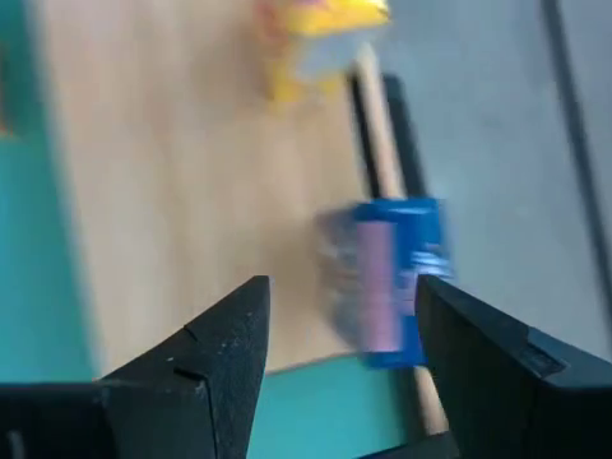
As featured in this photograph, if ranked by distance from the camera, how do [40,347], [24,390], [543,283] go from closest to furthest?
[24,390]
[40,347]
[543,283]

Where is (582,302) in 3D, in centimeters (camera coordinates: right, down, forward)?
(93.1, 24.7, 136.5)

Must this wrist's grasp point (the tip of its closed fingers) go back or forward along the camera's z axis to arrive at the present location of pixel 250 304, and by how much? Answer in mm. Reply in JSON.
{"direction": "back", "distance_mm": 22}

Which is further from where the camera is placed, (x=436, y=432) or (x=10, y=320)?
(x=436, y=432)

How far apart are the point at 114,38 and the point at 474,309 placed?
0.952ft

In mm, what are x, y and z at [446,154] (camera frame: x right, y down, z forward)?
(446, -236, 1296)

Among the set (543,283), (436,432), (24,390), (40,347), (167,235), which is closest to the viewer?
(24,390)

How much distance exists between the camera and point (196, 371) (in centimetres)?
6.1

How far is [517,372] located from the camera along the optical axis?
63mm

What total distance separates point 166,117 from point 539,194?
54.50 inches

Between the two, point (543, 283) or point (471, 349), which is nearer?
point (471, 349)

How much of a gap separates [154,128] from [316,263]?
14.3cm

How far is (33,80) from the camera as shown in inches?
12.05

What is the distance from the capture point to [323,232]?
0.973 ft

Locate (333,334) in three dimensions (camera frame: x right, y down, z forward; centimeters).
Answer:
(2.0, 7.5, 29.5)

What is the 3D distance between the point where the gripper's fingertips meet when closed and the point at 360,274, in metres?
0.074

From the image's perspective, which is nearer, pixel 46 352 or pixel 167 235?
pixel 167 235

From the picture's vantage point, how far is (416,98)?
128.5 cm

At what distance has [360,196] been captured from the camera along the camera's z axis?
30.3 centimetres

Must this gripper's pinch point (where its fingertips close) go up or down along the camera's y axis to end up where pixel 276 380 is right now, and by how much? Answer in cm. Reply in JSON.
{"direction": "down", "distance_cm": 10.2}

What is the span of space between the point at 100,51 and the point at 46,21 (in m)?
0.037

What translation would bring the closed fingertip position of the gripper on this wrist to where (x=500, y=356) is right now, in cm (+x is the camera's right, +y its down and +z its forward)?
(1.9, 0.3, -4.2)

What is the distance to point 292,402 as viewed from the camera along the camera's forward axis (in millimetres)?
331

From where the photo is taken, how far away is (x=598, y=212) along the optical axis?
1394 mm

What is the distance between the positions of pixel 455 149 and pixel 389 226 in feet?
4.055

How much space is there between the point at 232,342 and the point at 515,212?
1.444 m

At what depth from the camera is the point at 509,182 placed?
133.2cm
